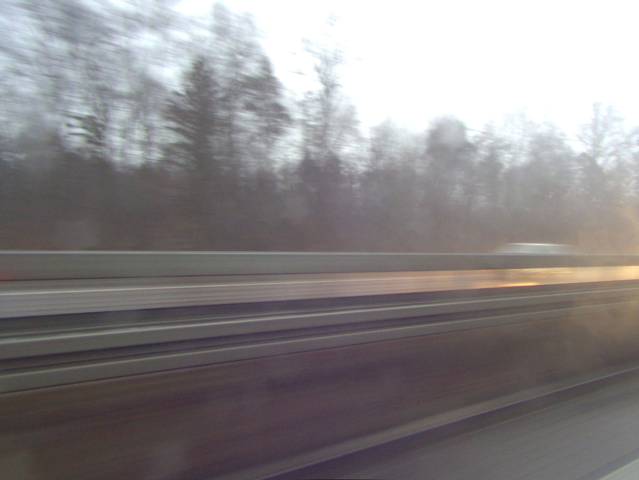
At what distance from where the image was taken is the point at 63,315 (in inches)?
127

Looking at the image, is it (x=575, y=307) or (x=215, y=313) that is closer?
(x=215, y=313)

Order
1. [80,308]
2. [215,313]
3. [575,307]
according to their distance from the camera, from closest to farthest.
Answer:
1. [80,308]
2. [215,313]
3. [575,307]

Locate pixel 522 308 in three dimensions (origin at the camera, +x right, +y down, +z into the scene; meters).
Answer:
(2.55, 0.82, 4.78)

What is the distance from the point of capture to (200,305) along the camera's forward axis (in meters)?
3.79

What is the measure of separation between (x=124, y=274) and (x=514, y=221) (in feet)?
178

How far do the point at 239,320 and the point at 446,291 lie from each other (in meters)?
2.97

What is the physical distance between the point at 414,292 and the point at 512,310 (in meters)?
1.20

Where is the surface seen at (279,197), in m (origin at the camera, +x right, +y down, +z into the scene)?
(-3.28, -3.40, 32.91)

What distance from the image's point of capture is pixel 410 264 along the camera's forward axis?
13.7 feet

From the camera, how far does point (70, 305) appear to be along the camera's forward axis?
119 inches

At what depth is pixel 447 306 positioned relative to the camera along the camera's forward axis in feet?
13.5

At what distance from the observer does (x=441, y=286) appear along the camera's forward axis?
16.7 feet

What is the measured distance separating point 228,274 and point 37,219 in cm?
132

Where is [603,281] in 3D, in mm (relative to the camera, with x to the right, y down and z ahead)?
(5342, 757, 7069)

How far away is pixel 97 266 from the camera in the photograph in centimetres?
288

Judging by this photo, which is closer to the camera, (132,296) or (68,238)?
(68,238)

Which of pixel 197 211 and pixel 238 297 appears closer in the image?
pixel 238 297

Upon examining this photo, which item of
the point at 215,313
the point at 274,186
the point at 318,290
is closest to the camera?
the point at 215,313

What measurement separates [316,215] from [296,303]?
39.5 m

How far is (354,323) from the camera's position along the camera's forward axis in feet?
12.1

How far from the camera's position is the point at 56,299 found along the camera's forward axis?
2.84 m

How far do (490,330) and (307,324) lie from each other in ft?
12.4
